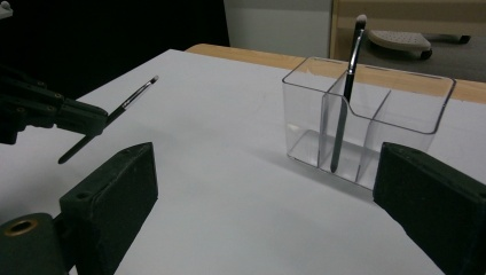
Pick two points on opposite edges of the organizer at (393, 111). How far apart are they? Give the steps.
True size ≈ 12.3 cm
Edge pixels: (285, 114), (432, 137)
Size in pixels = √((432 - 285)² + (137 - 114)²) = 149 px
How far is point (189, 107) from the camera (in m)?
0.417
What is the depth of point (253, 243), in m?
0.223
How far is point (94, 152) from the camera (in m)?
0.362
